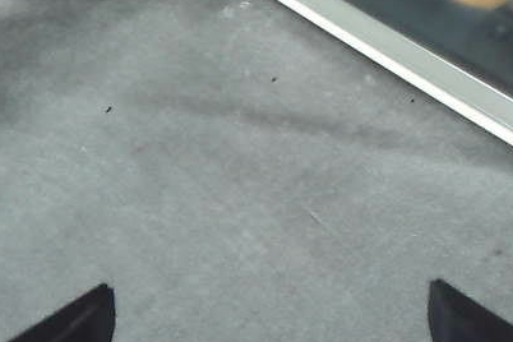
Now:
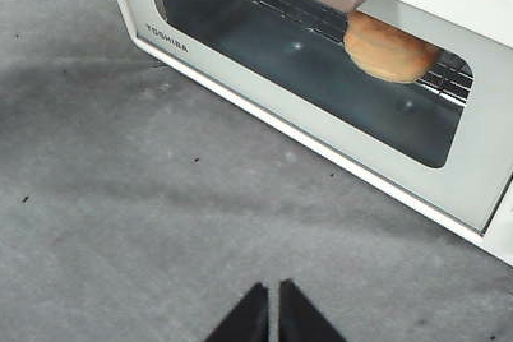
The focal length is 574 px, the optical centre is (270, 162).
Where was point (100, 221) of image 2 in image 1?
[178, 134]
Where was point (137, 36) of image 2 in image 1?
out of view
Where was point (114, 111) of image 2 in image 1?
[193, 28]
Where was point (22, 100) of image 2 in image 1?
[105, 14]
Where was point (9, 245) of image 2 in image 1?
[93, 152]
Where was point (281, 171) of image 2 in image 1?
[359, 95]
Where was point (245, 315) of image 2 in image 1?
on the gripper
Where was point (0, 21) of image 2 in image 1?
out of view
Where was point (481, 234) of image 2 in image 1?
out of view
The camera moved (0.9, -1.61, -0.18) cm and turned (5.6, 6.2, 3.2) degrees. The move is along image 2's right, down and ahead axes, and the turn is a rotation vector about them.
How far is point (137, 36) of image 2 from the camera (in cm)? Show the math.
Same point in image 1: out of view, so can't triangulate
Depth: about 46.1 cm
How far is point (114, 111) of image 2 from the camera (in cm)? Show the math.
Same point in image 1: (193, 28)
Lens distortion: small
Without the rotation = (193, 28) rotated by (-5.6, -6.2, -3.2) degrees = (125, 90)
Disparity in y = 90 - 111 = -21 px
Pixels from centre = 90 - 162 = -72 px
Depth = (focal length * move down - pixels from centre * move ahead) / disparity = (574 * (-1.61) - (-72) * (-0.18)) / (-21) = (-924.14 - 12.96) / (-21) = -937.1 / (-21) = 44.6 cm
